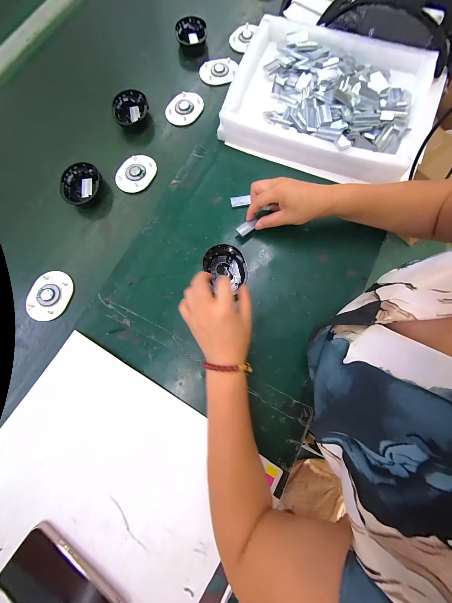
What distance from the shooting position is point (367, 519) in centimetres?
13.6

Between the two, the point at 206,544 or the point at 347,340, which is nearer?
the point at 347,340

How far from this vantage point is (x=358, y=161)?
0.385 m

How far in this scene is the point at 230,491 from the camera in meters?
0.231

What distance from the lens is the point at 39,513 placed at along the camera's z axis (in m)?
0.296

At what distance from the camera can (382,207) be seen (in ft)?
1.074

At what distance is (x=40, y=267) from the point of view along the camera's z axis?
1.288 ft

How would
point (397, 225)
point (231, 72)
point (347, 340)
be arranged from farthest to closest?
point (231, 72)
point (397, 225)
point (347, 340)

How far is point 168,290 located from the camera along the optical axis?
1.213ft

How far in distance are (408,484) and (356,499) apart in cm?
3.7

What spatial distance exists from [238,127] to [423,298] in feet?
1.373

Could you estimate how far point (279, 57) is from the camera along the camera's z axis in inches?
17.75

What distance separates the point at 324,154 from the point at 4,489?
74.9cm

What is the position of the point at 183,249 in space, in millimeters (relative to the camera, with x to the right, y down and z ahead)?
(-77, -93, 389)

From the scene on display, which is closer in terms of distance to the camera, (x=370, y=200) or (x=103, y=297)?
(x=370, y=200)

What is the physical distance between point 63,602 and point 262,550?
13.48 inches

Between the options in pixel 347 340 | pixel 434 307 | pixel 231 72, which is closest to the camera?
pixel 434 307

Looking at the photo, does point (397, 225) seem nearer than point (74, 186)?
Yes

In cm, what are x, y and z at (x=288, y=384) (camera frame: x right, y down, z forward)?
(10.0, 13.3, 32.9)

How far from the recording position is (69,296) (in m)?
0.377

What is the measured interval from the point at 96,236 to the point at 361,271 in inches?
19.16

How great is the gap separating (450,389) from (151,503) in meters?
0.391

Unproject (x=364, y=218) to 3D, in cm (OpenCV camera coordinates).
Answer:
(22.8, -13.5, 34.6)
